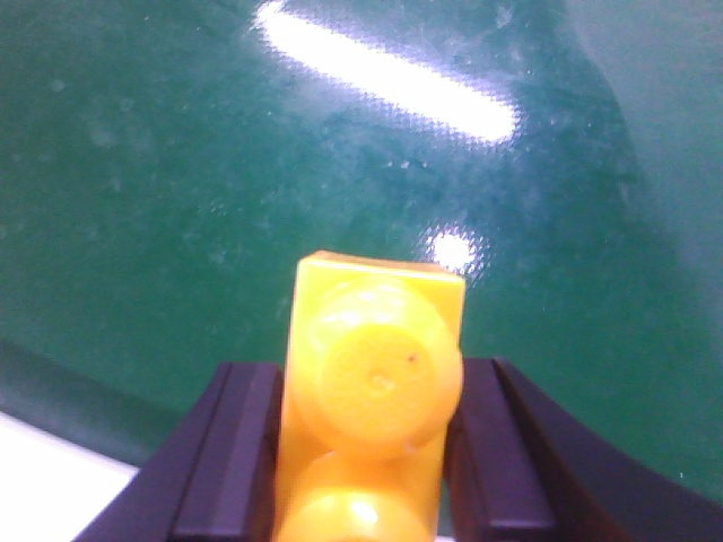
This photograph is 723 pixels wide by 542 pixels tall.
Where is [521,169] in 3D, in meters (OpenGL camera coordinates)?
(0.098, 0.050, -0.340)

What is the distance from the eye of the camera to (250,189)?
1.054 feet

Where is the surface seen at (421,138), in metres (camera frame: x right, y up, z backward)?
(0.038, 0.070, -0.341)

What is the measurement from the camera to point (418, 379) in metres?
0.088

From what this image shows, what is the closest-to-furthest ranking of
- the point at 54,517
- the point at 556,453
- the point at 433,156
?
the point at 556,453
the point at 54,517
the point at 433,156

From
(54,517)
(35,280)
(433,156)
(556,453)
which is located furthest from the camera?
(433,156)

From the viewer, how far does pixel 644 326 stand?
1.041ft

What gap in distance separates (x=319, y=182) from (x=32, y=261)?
0.159m

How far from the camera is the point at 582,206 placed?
1.102 ft

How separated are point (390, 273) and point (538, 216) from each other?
252 mm

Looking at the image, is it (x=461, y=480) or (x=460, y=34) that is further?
(x=460, y=34)

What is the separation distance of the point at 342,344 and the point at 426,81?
29.4 centimetres

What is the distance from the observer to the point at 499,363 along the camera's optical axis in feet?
0.378

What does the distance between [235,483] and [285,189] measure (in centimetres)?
25.5

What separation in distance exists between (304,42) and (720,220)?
0.277 meters

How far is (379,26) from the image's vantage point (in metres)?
0.361

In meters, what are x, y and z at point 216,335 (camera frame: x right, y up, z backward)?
(-0.076, -0.044, -0.297)

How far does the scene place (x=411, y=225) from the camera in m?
0.324

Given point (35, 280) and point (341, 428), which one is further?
point (35, 280)

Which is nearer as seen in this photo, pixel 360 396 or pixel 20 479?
pixel 360 396

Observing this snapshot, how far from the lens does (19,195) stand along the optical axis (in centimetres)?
30.9

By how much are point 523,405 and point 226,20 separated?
330 millimetres

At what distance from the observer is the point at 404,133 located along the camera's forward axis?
1.118ft
